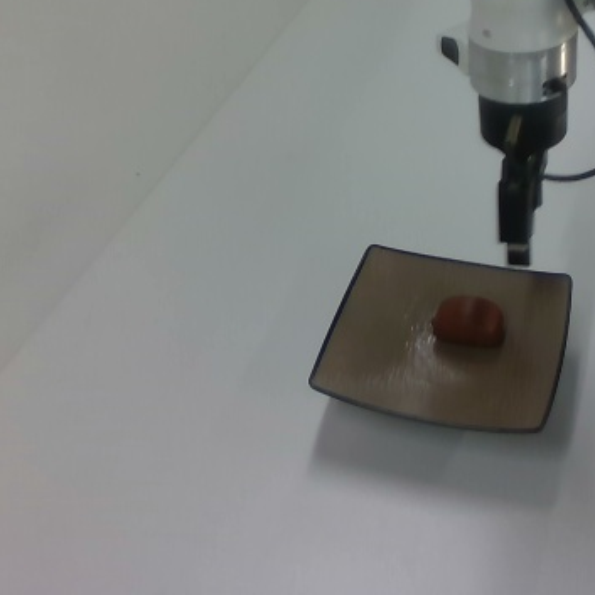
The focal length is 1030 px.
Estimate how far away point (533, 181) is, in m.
0.892
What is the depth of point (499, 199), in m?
0.860
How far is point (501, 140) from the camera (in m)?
0.866
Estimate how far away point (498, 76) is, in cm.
82.1
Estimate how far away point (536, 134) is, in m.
0.853
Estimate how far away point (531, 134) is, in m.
0.852
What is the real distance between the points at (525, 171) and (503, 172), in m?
0.031
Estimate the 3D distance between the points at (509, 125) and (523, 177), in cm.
5.2
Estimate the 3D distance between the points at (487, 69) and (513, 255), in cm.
17.9
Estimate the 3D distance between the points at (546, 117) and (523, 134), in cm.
2.4
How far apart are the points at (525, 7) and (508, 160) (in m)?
0.149
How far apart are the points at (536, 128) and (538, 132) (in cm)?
0.4
